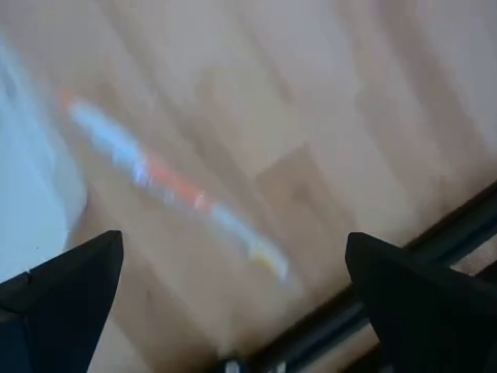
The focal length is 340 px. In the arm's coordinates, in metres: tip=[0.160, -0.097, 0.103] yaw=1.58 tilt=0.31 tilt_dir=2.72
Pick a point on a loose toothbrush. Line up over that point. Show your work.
Loose toothbrush: pixel (173, 191)
Where the gripper would land: (196, 202)
Gap right in the picture ≈ -0.016 m
Gap up in the picture ≈ 0.007 m
Picture right, in the arm's axes = (cos(yaw), sin(yaw)) = (cos(1.58), sin(1.58)) = (-0.009, 1.000)
Picture up, in the arm's axes = (-sin(yaw), cos(yaw)) = (-1.000, -0.009)
Move = gap right × picture right + gap up × picture up = -0.016 × (-0.009, 1.000) + 0.007 × (-1.000, -0.009) = (-0.007, -0.016) m
New position = tip + move = (0.160, -0.097) + (-0.007, -0.016) = (0.153, -0.113) m
Distance to move = √((-0.007)² + (-0.016)²) = 0.017 m
Lined up already (within 0.02 m)? 0.017 < 0.02, so yes
